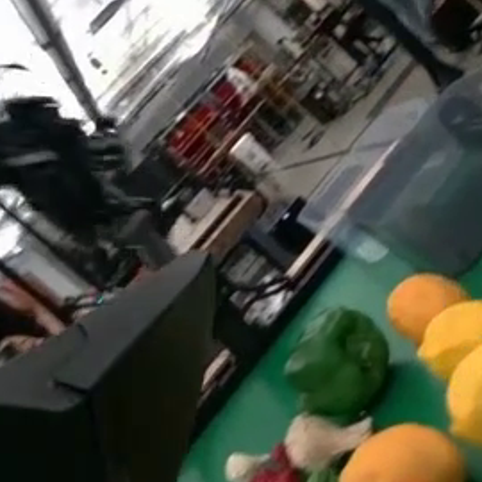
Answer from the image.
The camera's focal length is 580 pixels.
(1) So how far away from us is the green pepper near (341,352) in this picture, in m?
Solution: It's about 0.467 meters away.
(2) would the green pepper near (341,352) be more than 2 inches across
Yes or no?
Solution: yes
